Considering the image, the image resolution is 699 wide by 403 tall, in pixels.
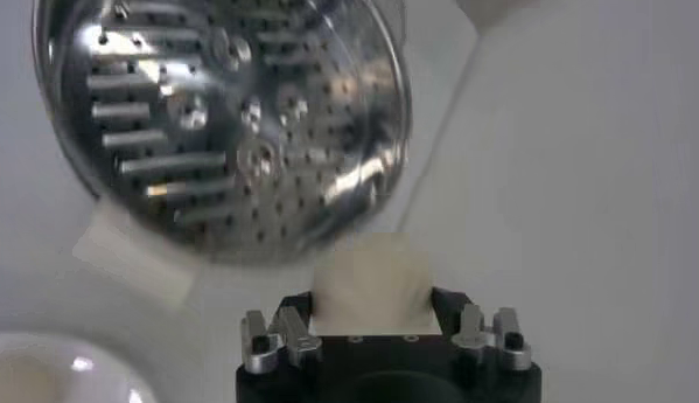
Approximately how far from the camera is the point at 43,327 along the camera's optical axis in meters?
0.395

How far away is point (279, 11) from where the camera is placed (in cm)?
40.2

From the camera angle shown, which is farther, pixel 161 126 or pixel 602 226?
pixel 602 226

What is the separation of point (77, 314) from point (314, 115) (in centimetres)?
32.9

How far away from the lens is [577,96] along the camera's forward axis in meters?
0.534

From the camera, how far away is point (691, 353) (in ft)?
0.943

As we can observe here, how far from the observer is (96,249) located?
0.265m

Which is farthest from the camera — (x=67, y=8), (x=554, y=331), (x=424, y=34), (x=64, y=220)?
(x=424, y=34)

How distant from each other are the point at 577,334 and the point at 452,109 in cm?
47.2

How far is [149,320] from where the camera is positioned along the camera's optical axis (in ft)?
1.473

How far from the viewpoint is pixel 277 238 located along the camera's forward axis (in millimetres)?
382

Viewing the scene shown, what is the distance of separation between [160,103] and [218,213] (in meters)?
0.105

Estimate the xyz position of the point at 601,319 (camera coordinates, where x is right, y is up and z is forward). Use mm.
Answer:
(231, -108, 345)

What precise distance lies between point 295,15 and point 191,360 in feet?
1.362

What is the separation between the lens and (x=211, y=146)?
0.355 m

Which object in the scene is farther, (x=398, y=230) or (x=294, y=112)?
(x=398, y=230)

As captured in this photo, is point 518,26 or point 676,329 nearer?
point 676,329

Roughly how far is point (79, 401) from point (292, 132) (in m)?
0.350

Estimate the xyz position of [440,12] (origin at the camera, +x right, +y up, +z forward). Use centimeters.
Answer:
(17.4, 36.1, 74.0)

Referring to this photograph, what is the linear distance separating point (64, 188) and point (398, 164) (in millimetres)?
355

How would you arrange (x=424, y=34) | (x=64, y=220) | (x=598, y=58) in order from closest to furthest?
(x=64, y=220) < (x=598, y=58) < (x=424, y=34)

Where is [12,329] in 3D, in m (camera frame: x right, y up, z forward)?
(-0.331, -0.126, 0.382)

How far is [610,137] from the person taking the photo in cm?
45.5
